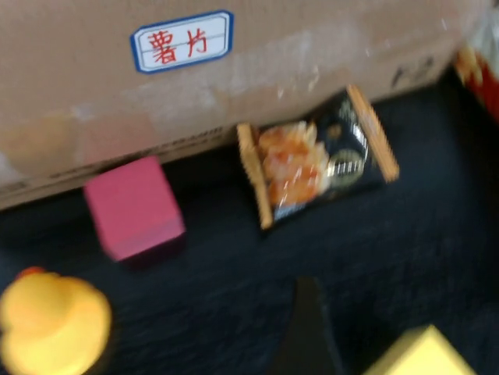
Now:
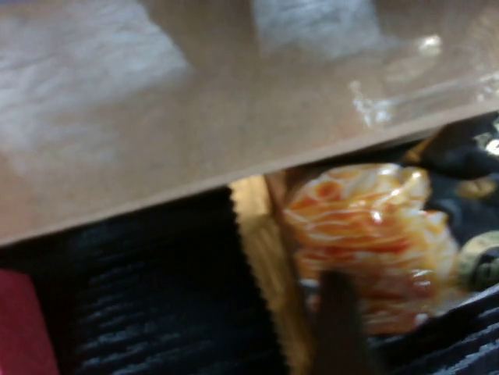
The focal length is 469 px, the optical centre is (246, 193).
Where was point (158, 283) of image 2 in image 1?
[220, 190]
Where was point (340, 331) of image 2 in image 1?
on the gripper
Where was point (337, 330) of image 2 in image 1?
on the gripper
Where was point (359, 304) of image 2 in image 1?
on the gripper
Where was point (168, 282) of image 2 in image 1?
[224, 190]
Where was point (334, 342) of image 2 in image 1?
on the gripper
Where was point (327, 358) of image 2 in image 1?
on the gripper
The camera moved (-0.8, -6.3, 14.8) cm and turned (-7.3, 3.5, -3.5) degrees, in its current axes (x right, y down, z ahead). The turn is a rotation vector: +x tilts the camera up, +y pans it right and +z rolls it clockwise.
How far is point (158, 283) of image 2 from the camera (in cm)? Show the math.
Match in image 1: (220, 190)
Lens distortion: small
Corrected for the turn = (220, 190) rotated by (7.3, -3.5, 3.5) degrees = (193, 127)
Disparity in y = 127 - 283 = -156 px
Pixels from centre = 127 - 193 = -66 px
Depth = (focal length · move down - pixels from centre · move ahead) / disparity = (469 · (-6.3) - (-66) · 14.8) / (-156) = (-2954.7 - (-976.8)) / (-156) = -1977.9 / (-156) = 12.7 cm
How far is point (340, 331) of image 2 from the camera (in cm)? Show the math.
Match in image 1: it moves with the camera, so can't triangulate
Estimated depth ≈ 8.5 cm
